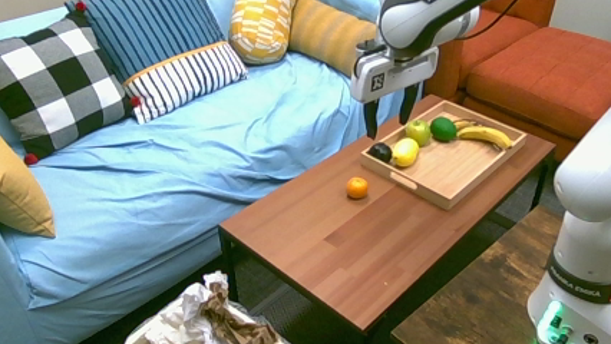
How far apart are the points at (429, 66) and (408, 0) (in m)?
0.281
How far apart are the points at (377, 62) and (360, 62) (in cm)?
3.2
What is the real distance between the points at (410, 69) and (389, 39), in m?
0.203
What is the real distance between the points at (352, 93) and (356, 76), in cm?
3.6
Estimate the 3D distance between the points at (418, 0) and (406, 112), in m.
0.344
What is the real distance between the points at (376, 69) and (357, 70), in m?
0.034
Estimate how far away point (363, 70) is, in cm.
98.8
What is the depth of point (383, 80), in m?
1.026
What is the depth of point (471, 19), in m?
0.908
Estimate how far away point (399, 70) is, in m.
1.046
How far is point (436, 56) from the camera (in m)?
1.087
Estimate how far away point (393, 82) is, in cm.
104.7
